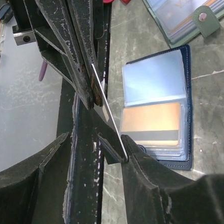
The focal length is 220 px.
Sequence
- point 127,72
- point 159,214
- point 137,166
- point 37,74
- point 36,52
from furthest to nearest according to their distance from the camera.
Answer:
1. point 36,52
2. point 37,74
3. point 127,72
4. point 137,166
5. point 159,214

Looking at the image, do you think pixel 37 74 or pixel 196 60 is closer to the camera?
pixel 196 60

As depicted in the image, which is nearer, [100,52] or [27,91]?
[100,52]

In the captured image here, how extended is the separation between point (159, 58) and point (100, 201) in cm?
22.2

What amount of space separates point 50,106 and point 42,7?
355 millimetres

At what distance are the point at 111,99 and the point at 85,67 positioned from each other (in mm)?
226

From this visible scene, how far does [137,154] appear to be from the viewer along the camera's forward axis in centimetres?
10.3

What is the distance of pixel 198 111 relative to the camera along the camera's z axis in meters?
0.269

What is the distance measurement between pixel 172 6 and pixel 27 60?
43.5 cm

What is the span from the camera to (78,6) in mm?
136

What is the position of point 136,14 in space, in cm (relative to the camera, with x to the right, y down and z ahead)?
(4.3, -17.0, 37.9)

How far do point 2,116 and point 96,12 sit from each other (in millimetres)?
546

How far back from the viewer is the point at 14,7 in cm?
16.9

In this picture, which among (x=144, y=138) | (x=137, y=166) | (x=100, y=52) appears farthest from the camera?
(x=100, y=52)

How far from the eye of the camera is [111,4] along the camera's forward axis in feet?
1.410

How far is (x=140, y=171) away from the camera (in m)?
0.082

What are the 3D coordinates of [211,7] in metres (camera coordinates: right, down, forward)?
(0.124, -0.131, 0.278)

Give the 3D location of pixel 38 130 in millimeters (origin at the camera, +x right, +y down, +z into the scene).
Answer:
(-165, 41, 480)

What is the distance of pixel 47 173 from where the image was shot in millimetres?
86

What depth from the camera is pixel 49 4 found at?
13.2 centimetres

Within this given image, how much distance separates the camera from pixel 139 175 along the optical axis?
0.256 feet

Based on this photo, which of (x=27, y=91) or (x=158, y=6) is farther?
(x=27, y=91)
